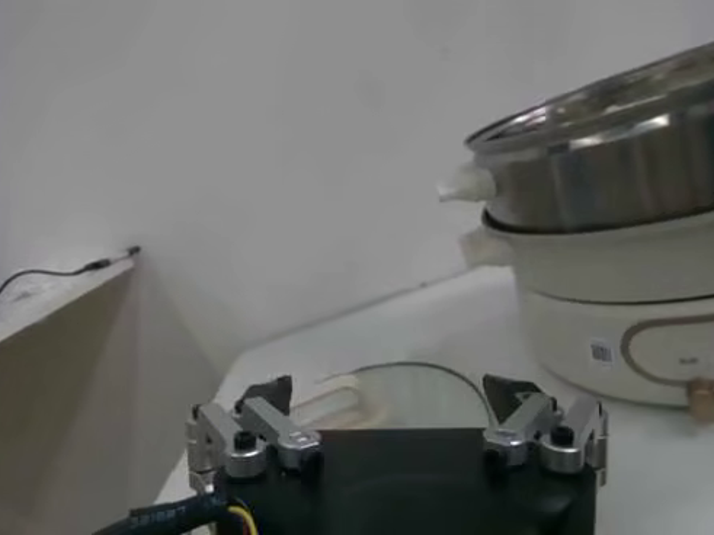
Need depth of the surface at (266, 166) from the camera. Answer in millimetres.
From the viewpoint of this photo, the surface at (266, 166) is 727 millimetres away.
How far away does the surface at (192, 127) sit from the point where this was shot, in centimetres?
The surface at (192, 127) appears at a camera distance of 71.7 centimetres.
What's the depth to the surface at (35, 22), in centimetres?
Along the camera's viewing axis, the surface at (35, 22) is 68.7 centimetres out.
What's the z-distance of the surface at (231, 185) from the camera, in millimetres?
The depth of the surface at (231, 185) is 739 millimetres.
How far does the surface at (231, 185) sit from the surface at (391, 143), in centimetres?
The surface at (391, 143) and the surface at (231, 185) sit about 25.3 centimetres from each other.
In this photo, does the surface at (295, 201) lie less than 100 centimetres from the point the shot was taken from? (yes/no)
yes
